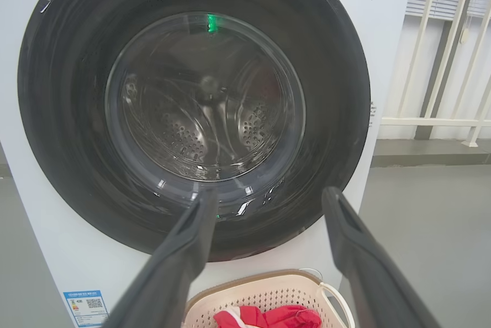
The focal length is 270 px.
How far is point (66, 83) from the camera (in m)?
0.33
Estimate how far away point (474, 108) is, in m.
1.63
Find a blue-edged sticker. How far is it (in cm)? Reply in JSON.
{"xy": [85, 302], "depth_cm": 49.8}
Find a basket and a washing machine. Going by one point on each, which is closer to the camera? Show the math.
Basket: at (272, 290), depth ≈ 55.1 cm
Washing machine: at (186, 74), depth ≈ 39.9 cm
Comparison: 39.9 < 55.1
Closer: washing machine
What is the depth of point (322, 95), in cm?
40.0
